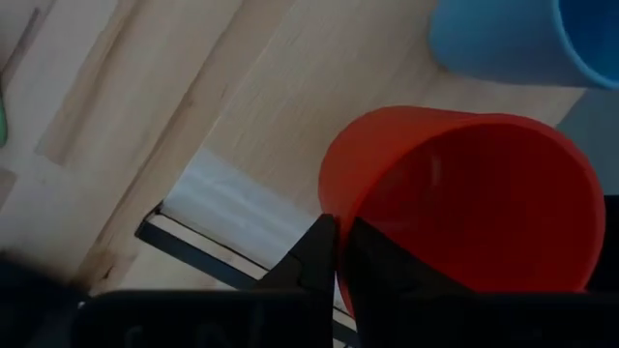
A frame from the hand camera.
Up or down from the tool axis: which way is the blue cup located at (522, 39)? up
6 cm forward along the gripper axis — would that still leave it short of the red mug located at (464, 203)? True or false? false
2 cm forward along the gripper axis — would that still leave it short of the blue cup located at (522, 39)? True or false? true
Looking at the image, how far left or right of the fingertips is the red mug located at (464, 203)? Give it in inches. right 2.5 in
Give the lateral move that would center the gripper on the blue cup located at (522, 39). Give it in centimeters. right 7.1 cm
